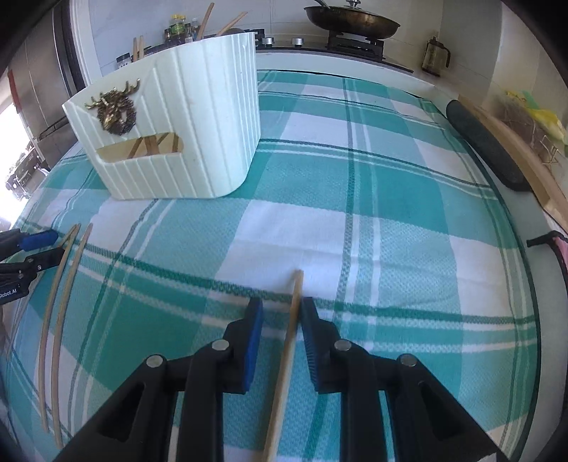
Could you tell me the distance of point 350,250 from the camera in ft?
0.48

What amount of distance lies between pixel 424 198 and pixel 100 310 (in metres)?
0.29

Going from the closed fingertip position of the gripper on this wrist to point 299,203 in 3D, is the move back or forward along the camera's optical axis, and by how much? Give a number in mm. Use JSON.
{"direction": "forward", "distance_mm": 39}

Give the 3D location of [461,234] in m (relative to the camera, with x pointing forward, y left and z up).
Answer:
(0.149, -0.166, 0.010)

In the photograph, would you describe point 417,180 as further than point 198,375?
Yes

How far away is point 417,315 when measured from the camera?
0.12 metres

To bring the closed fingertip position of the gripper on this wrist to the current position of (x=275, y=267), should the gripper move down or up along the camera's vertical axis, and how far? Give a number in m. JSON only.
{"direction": "up", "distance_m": 0.023}

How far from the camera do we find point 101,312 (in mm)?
118

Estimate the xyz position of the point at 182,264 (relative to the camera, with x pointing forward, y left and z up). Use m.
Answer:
(0.141, 0.068, -0.013)

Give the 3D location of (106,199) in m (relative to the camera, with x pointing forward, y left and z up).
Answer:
(0.183, 0.195, 0.052)

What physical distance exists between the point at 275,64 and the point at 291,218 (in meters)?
0.47

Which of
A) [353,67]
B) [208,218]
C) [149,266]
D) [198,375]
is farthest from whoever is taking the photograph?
[353,67]

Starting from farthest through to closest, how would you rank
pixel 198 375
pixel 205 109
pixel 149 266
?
1. pixel 149 266
2. pixel 205 109
3. pixel 198 375

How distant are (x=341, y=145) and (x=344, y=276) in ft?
0.51

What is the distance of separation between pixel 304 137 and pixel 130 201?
197mm

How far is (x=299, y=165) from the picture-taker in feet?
0.64

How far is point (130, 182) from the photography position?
15.7cm

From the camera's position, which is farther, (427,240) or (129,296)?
(427,240)

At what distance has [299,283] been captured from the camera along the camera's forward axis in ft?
0.43

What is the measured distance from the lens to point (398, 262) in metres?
0.14

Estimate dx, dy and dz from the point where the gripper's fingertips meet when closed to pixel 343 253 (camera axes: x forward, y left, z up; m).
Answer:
(0.015, -0.042, 0.032)

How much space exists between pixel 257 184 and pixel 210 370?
0.502 ft

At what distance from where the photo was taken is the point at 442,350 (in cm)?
10.2

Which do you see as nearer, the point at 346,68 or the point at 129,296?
the point at 129,296

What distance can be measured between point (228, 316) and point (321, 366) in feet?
0.23

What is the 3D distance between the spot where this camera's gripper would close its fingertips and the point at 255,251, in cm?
4.1

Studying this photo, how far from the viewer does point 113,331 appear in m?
0.11
